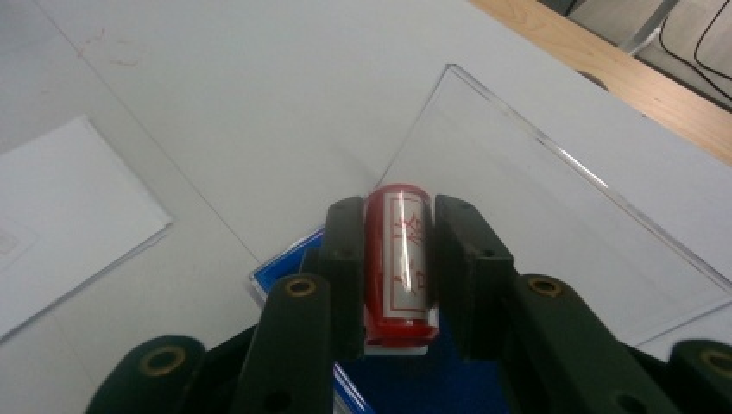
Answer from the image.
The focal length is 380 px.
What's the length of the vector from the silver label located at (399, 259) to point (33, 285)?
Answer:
roughly 20.4 cm
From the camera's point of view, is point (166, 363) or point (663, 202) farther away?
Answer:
point (663, 202)
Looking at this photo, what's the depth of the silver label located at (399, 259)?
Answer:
roughly 8.6 cm
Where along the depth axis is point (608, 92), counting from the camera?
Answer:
roughly 31.0 cm
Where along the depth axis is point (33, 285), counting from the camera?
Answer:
roughly 18.8 cm
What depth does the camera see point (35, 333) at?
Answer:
roughly 17.9 cm
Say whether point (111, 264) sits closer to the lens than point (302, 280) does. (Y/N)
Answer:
N
